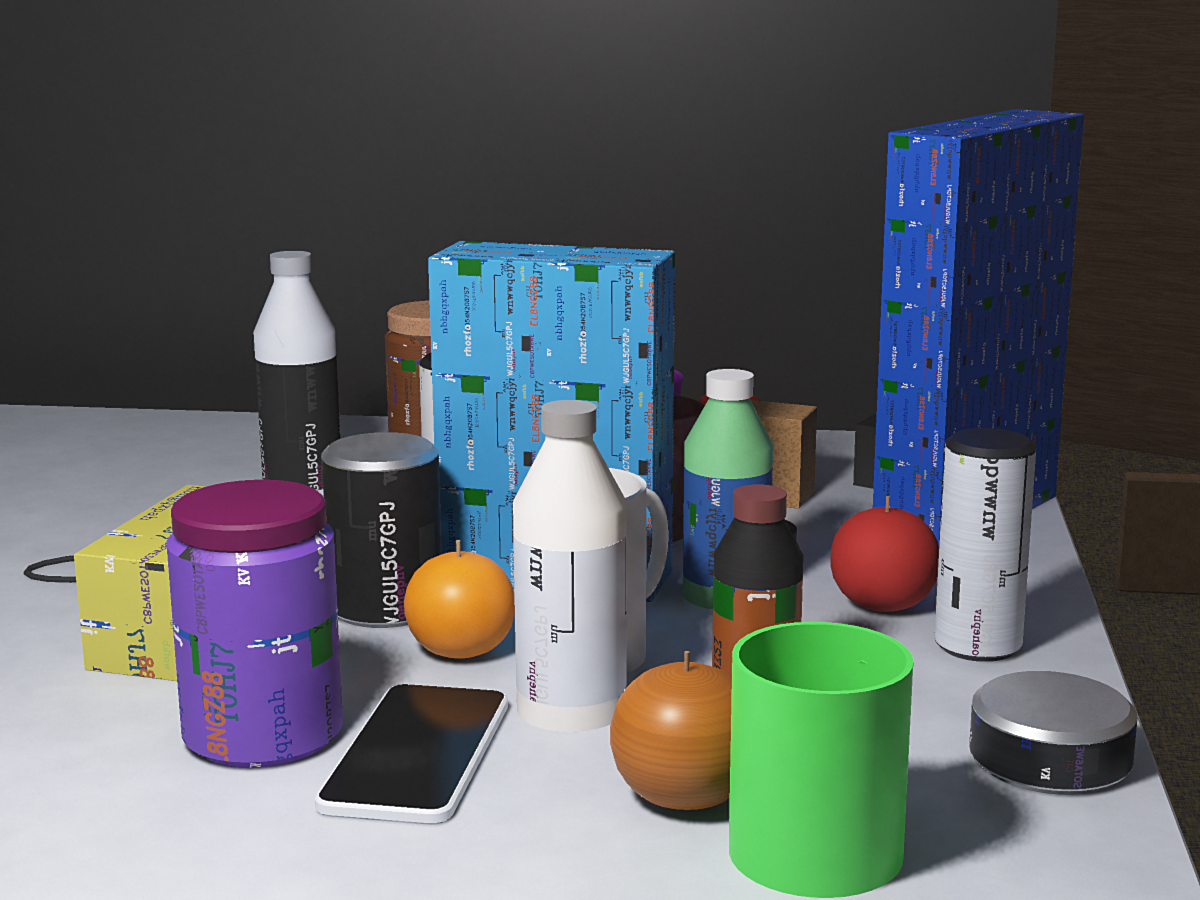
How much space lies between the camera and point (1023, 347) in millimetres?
1296

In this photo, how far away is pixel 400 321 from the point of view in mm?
1350

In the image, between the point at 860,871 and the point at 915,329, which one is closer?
the point at 860,871

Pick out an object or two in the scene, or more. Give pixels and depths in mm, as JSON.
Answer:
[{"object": "box", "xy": [974, 295], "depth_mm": 1223}]

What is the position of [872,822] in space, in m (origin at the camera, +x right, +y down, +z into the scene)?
(0.125, 0.171, 0.824)

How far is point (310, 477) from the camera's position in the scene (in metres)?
1.356

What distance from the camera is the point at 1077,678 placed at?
97.8 centimetres

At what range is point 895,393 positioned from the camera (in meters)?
1.245

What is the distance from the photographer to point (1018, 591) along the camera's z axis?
107.7cm

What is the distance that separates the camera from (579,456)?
96.8 cm

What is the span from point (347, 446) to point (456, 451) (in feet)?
0.261

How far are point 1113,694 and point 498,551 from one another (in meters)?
0.422

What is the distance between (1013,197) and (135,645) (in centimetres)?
65.5

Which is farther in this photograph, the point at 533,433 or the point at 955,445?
the point at 533,433

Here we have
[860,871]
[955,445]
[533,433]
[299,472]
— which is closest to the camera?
[860,871]

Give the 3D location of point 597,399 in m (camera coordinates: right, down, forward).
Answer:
(-0.002, -0.032, 1.151)

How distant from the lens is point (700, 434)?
1.149 meters

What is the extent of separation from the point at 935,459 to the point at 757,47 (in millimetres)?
530
